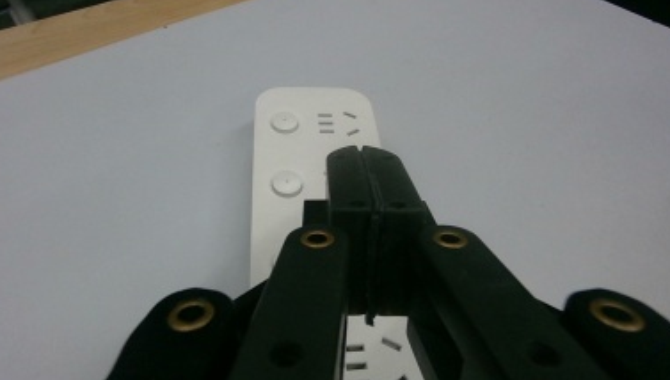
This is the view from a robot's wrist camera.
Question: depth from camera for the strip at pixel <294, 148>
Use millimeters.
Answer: 201 mm.

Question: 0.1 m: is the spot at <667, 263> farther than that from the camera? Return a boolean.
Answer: True

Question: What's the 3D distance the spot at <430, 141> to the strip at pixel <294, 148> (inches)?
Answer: 4.1 in.

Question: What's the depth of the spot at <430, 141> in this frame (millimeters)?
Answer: 259 mm.

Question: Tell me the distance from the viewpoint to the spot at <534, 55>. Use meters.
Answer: 0.336 m.

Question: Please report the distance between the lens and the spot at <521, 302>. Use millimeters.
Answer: 61 mm.

